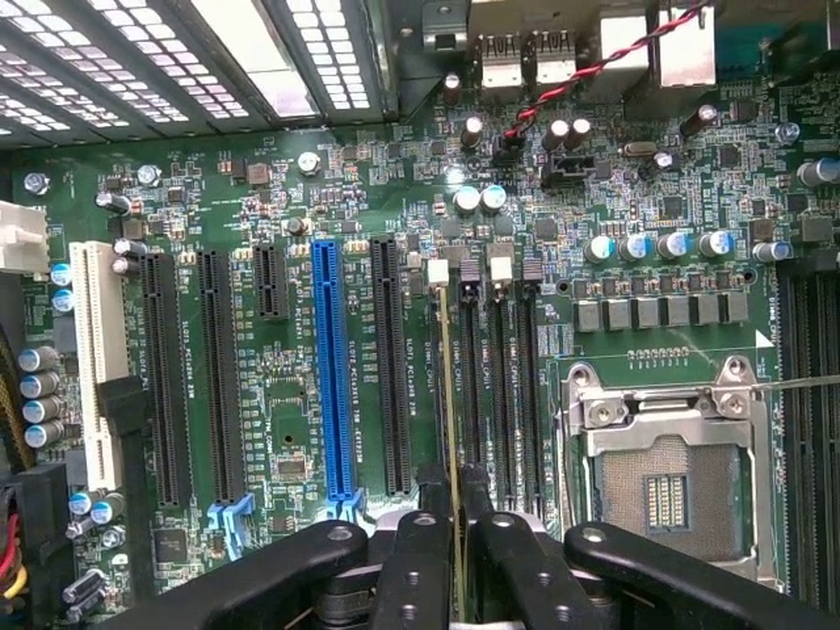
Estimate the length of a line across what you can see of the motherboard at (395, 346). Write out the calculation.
Real size ≈ 26.5 cm
Edge pixels: (57, 359), (780, 332)
Apparent size = √((780 - 57)² + (359 - 332)²) = 724 px
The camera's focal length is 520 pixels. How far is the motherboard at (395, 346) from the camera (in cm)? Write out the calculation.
Distance from the camera = focal length · real size / apparent size = 520 · 26.5 / 724 = 19.0 cm
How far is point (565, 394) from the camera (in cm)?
18.4
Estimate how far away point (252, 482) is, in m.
0.19
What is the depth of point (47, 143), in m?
0.18
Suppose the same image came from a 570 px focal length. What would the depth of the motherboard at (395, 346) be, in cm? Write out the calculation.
Distance from the camera = focal length · real size / apparent size = 570 · 26.5 / 724 = 20.9 cm
